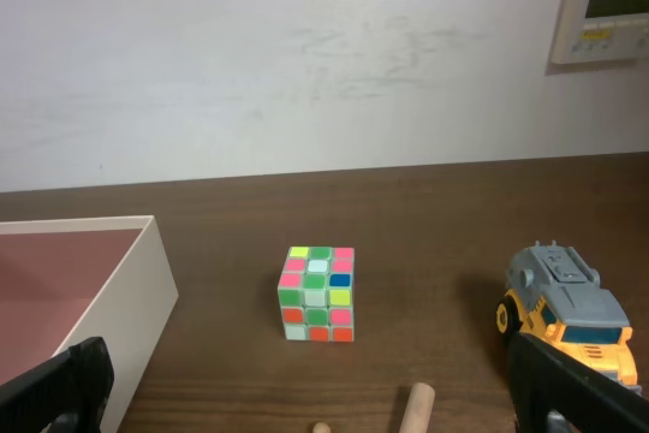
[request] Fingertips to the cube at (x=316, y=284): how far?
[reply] 20.3 centimeters
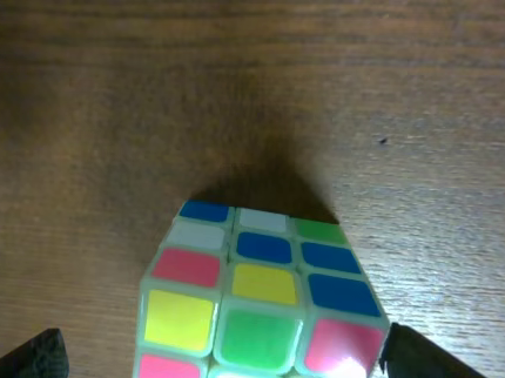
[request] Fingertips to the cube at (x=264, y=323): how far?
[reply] 1.9 centimeters
